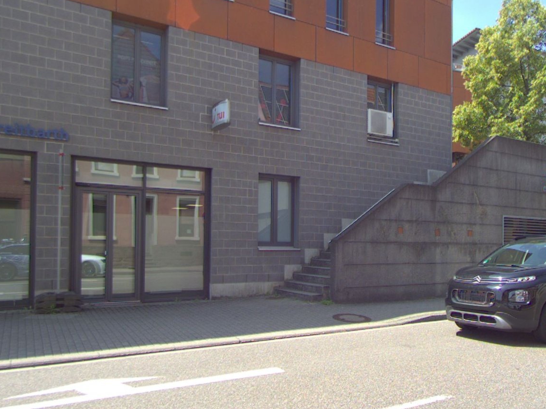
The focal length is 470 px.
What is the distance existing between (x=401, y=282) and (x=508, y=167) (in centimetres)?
515

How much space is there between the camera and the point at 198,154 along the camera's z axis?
1105 centimetres

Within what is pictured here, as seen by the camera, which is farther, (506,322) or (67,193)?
(67,193)

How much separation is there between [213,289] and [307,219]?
310cm

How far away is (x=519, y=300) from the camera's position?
7020 mm

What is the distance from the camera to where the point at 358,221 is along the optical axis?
34.8 ft

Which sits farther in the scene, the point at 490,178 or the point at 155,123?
the point at 490,178

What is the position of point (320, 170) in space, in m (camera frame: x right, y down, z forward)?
(1.30, -0.88, 12.64)

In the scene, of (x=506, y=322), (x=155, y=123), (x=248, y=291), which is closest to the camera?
(x=506, y=322)

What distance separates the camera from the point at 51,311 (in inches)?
336

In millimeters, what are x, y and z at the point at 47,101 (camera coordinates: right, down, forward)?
(-4409, -1926, 9637)

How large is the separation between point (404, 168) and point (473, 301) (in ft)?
23.3

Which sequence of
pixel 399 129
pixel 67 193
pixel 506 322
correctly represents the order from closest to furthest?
pixel 506 322, pixel 67 193, pixel 399 129

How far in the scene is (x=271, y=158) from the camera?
469 inches

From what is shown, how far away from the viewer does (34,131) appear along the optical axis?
9.48 metres

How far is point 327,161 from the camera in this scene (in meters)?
12.8

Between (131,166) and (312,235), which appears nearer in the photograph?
(131,166)

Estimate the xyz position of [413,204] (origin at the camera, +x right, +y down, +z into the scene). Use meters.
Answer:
(3.47, -0.01, 11.45)

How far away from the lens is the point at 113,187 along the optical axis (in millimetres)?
10391

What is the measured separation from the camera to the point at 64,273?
958cm

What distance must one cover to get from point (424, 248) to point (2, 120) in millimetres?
9492

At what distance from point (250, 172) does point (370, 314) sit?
15.0 ft

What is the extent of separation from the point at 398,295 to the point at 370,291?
0.80 m
